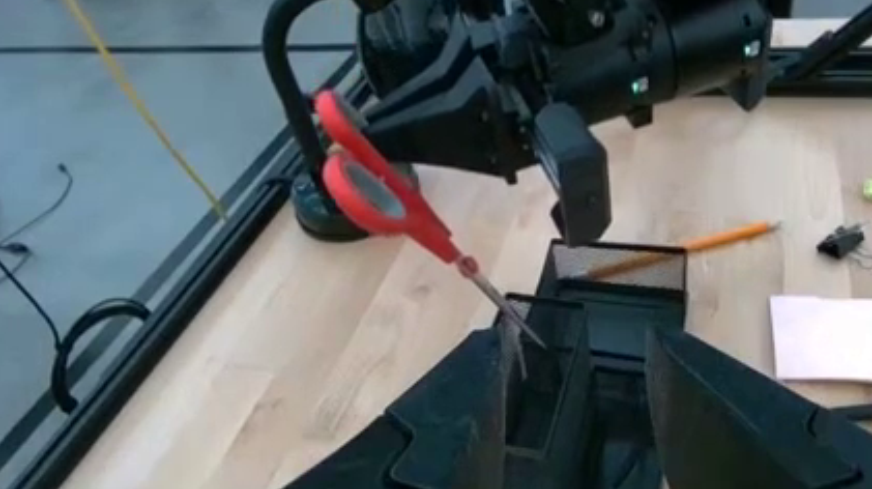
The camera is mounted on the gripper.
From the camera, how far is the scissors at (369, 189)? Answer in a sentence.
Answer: The depth of the scissors at (369, 189) is 0.297 meters.
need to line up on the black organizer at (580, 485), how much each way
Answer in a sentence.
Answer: Aligning the claw with the black organizer at (580, 485) in the end effector's frame takes 0.035 meters right and 0.233 meters down.
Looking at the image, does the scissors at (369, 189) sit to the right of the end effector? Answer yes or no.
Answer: no
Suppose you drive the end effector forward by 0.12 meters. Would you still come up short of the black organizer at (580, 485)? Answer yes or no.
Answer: yes
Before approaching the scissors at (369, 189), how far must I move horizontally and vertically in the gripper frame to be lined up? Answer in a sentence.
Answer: To center the scissors at (369, 189) on the tool axis, the gripper moves 0.071 meters left and 0.029 meters down.
